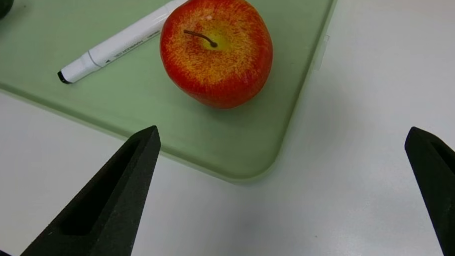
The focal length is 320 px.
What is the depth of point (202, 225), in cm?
27.3
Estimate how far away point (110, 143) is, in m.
0.292
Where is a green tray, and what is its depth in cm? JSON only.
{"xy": [77, 6], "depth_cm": 30.6}
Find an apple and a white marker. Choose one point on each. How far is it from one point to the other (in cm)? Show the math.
Apple: at (216, 46), depth ≈ 21.6 cm
White marker: at (145, 28), depth ≈ 27.8 cm
Difference in the image plane ≈ 7.7 cm
Depth difference = 27.8 - 21.6 = 6.2 cm
Distance = sqrt(difference in the image plane^2 + depth difference^2) = sqrt(7.7^2 + 6.2^2) = 9.9 cm
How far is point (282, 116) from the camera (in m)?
0.267
